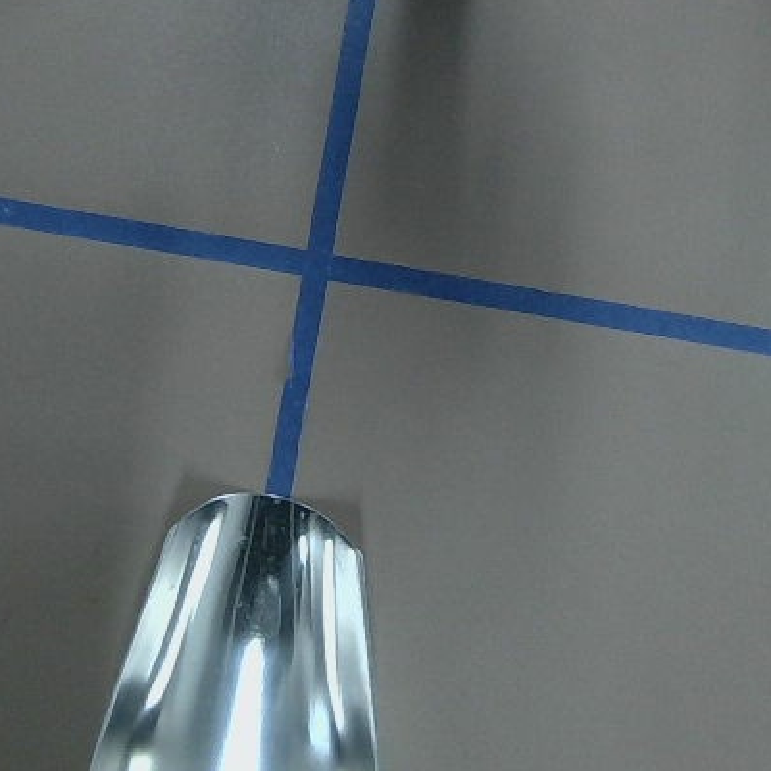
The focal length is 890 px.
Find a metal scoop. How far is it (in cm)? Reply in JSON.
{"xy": [237, 727], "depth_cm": 30.9}
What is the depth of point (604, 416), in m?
0.344
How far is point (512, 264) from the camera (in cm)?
34.4
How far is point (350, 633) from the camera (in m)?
0.321
